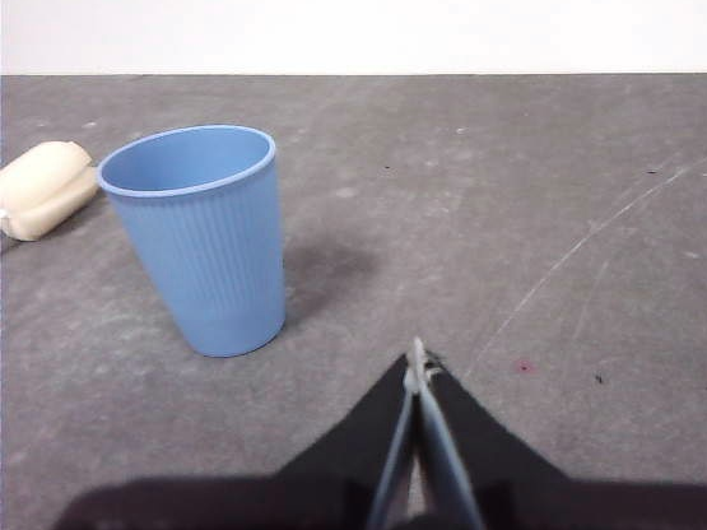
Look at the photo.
- Need the cup's length.
A. 5 inches
B. 8 inches
C. 14 inches
D. 3 inches
- A
- Find which of the pale curved scratch and the cup lies farther from the camera.
A. the cup
B. the pale curved scratch
- B
